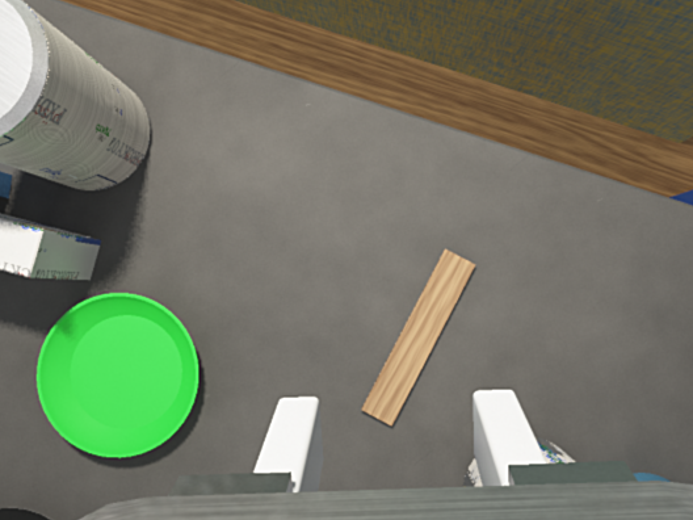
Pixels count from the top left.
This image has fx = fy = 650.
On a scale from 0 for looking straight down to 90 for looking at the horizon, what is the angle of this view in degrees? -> 4 deg.
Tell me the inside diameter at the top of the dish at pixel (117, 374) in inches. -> 3.3 inches.
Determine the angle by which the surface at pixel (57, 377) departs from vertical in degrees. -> 45 deg.
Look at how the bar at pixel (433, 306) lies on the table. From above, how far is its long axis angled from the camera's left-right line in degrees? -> 62 deg.
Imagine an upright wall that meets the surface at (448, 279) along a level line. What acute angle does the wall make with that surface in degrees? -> 90 deg.
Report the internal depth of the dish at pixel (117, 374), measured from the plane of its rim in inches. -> 0.5 inches.
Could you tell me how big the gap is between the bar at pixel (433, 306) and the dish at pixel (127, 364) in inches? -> 3.5 inches.
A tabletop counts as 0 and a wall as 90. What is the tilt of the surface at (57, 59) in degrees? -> 90 deg.
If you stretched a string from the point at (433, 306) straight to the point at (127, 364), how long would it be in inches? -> 6.9 inches.
